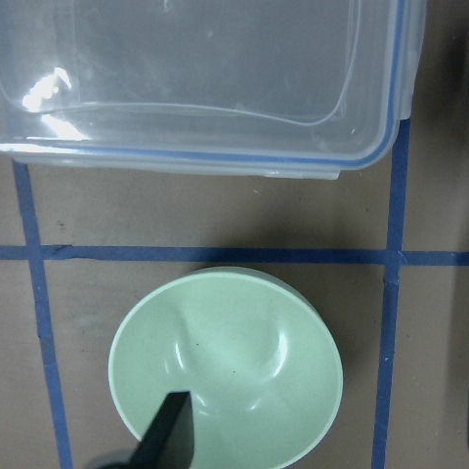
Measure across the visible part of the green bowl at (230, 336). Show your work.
True size ≈ 13.3 cm
Edge pixels: (108, 368), (341, 368)
Apparent size = 341 − 108 = 233 px
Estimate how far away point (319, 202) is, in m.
0.291
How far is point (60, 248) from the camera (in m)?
0.302
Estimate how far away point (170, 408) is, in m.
0.131
